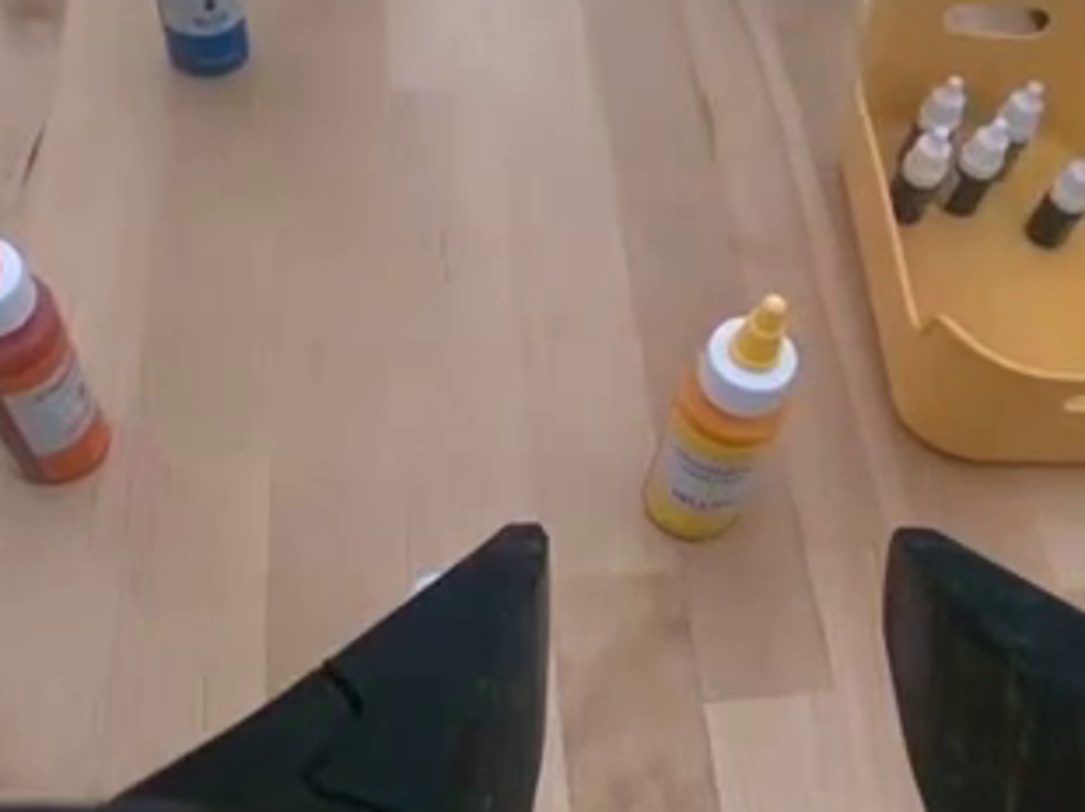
- The yellow bottle located at 726,421 would fall on which page of a book spread, left or right, if the image is printed as-is?
- right
- Is the yellow bottle located at 726,421 neither left of the centre nor in the exact middle of the photo?
- yes
